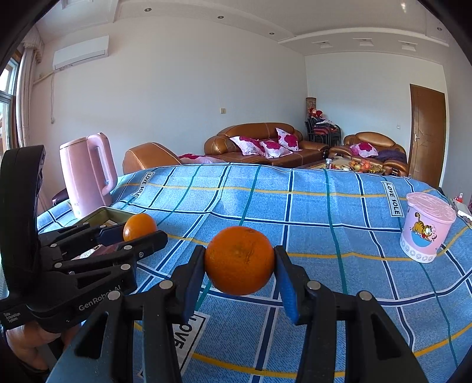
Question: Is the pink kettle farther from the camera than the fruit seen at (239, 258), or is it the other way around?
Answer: the pink kettle

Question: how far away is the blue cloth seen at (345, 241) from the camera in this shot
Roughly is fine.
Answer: approximately 9 in

